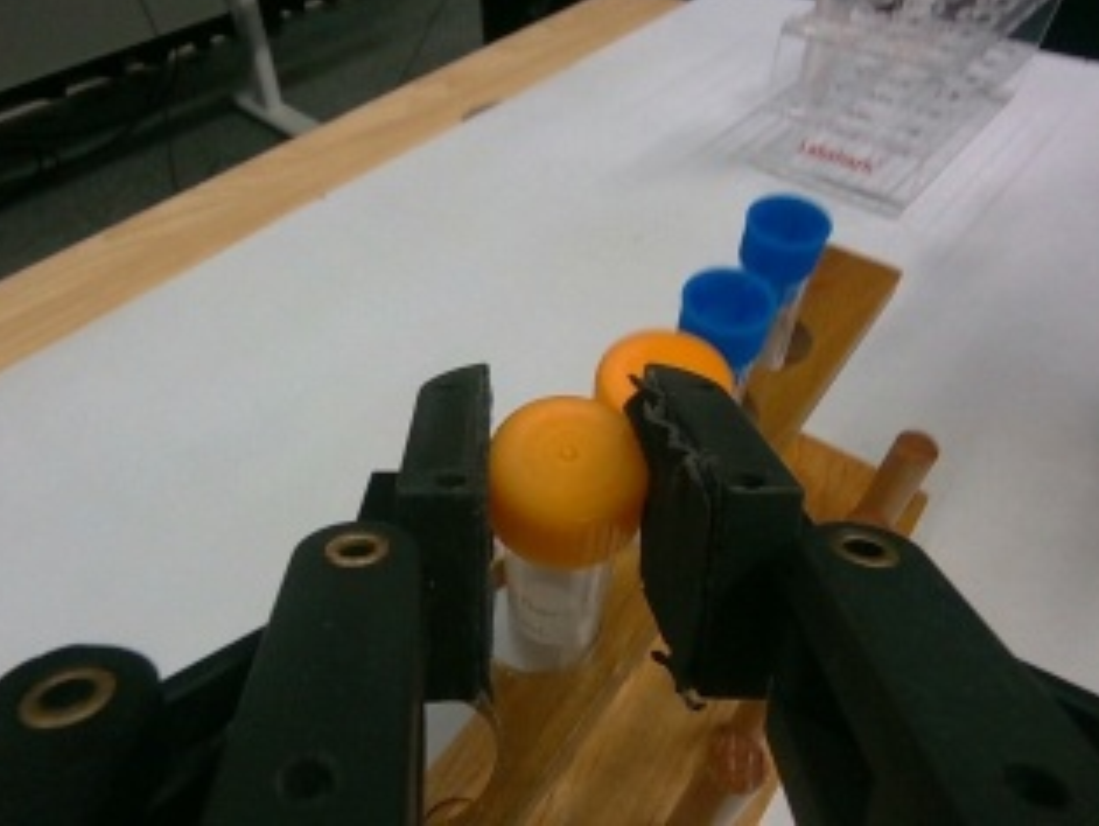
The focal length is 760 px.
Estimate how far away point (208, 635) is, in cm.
22.5
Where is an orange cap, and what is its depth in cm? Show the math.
Position in the image: (568, 470)
Edge pixels: (568, 397), (568, 568)
Size in the image = 568 - 397 = 171 px
True size: about 2.1 cm
Distance = focal length * true size / size in the image = 760 * 2.1 / 171 = 9.3 cm
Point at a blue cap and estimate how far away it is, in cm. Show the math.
Position in the image: (789, 225)
Edge pixels: (746, 221), (818, 257)
Size in the image = sqrt((818 - 746)^2 + (257 - 221)^2) = 80 px
True size: about 1.6 cm
Distance = focal length * true size / size in the image = 760 * 1.6 / 80 = 15.2 cm
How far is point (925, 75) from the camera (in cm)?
32.9
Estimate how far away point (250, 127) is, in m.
1.745
